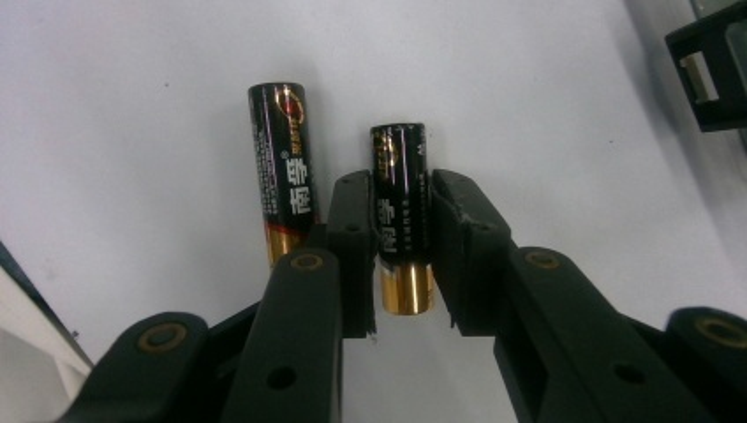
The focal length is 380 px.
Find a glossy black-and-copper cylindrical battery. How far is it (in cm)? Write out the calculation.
Position in the image: (400, 164)
Opposite edges: (397, 123), (410, 313)
Size in pixels = sqrt((410 - 397)^2 + (313 - 123)^2) = 190 px
Actual size: about 4.5 cm
Depth = focal length * actual size / size in pixels = 380 * 4.5 / 190 = 9.0 cm
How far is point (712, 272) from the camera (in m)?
0.109
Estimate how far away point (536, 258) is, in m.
0.068
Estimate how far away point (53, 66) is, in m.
0.103
